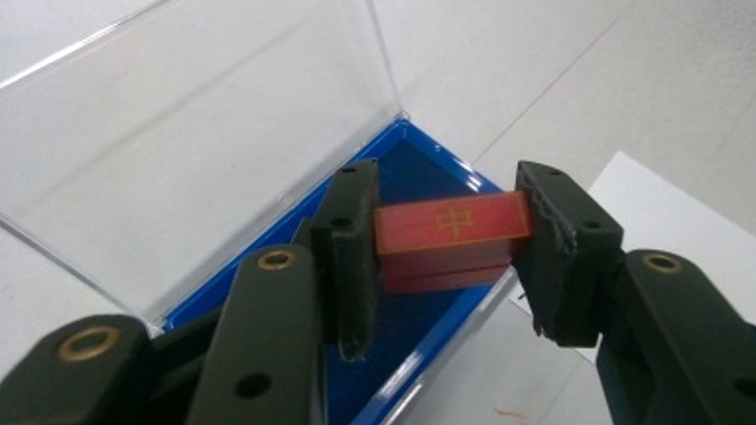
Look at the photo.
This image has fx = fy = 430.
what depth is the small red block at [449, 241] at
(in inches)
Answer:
3.8
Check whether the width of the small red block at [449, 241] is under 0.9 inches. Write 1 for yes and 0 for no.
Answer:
0
